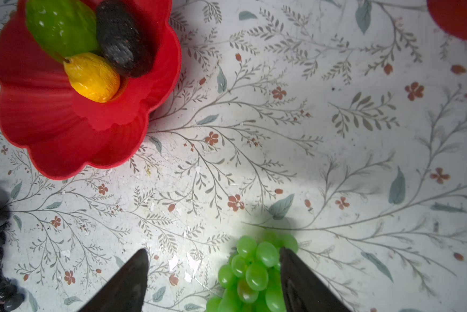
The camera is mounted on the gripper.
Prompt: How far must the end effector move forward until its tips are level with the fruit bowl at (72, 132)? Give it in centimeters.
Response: 17.0cm

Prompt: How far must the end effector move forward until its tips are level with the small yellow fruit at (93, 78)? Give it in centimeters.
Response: 15.9cm

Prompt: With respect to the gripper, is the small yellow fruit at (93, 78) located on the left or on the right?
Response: left

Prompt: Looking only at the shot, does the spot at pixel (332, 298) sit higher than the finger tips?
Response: no

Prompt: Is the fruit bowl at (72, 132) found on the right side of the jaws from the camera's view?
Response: no

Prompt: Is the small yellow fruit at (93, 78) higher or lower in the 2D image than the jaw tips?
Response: higher

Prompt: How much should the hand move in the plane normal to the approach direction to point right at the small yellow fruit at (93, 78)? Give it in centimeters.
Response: 13.5cm to the left and 7.0cm up

